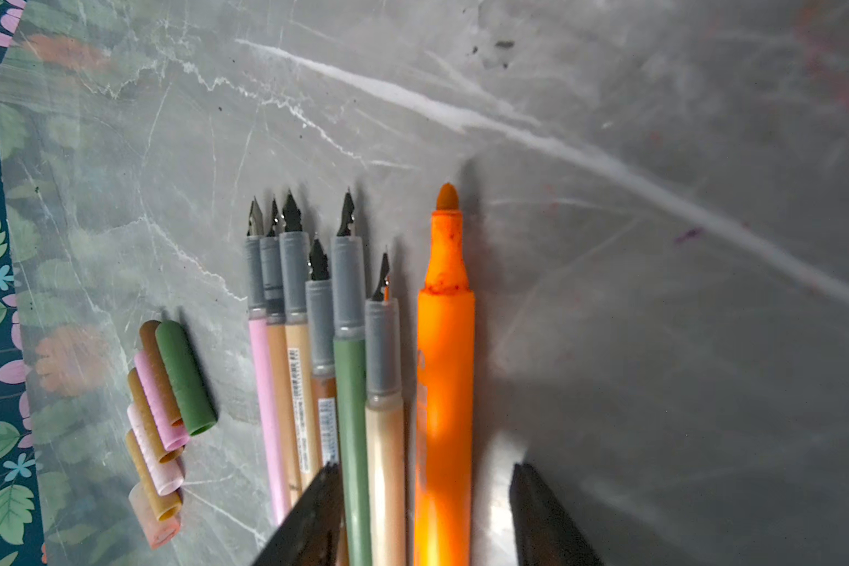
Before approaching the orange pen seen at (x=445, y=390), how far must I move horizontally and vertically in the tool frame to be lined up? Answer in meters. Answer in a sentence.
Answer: It's 0.007 meters to the right and 0.020 meters up in the gripper's frame.
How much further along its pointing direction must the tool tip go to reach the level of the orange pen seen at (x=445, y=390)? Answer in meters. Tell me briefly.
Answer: Something like 0.010 meters.
